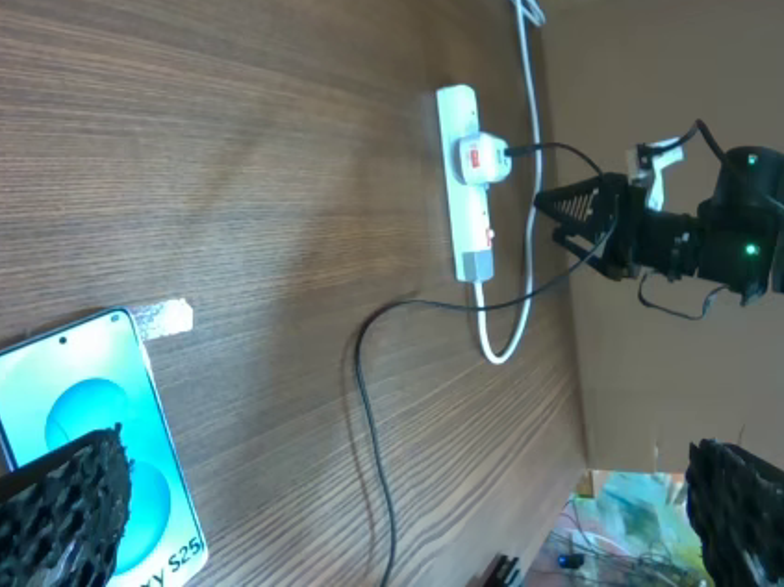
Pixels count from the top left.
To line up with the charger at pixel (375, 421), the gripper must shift left.
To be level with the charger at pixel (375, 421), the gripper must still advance 0.30 m.
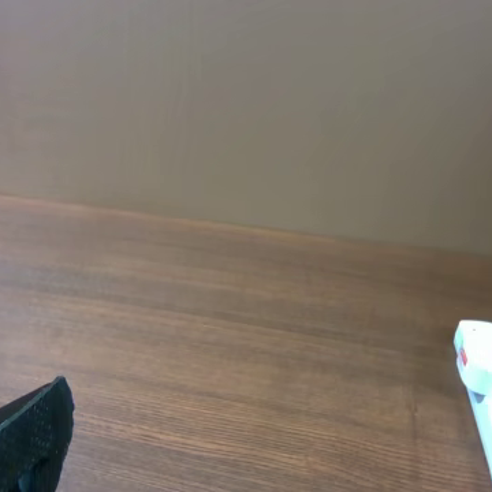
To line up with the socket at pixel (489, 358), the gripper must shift right.
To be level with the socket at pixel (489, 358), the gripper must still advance 0.19 m.
